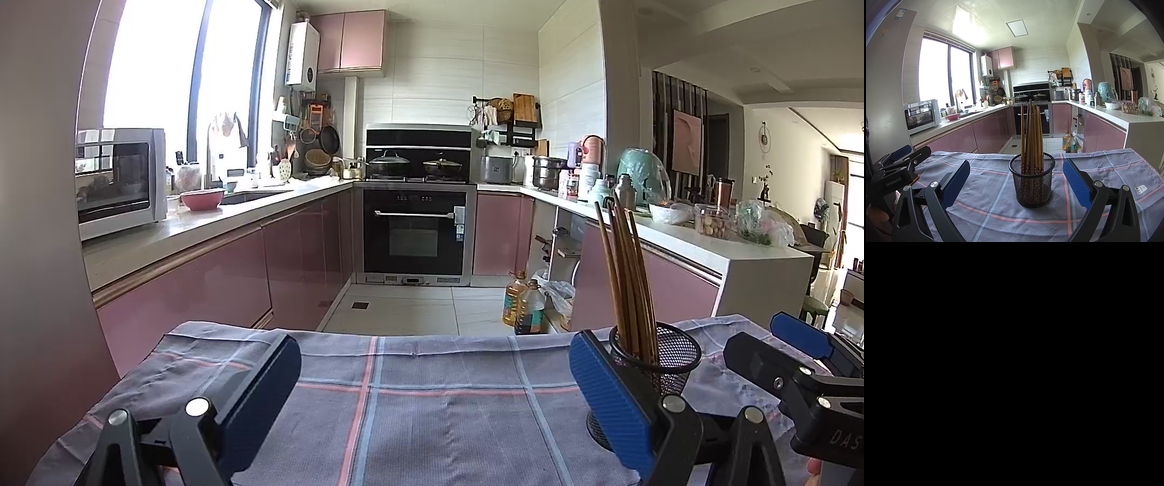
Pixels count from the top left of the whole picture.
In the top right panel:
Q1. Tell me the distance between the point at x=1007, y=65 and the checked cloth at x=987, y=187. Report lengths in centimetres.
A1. 282.2

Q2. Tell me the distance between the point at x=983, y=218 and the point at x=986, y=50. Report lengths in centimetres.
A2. 315.0

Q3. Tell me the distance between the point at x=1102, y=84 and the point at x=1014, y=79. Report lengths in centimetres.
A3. 220.0

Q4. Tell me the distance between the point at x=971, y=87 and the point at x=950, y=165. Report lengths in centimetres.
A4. 230.2

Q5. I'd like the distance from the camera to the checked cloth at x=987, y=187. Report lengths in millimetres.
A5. 275

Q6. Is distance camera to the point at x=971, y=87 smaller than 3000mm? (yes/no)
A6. Yes.

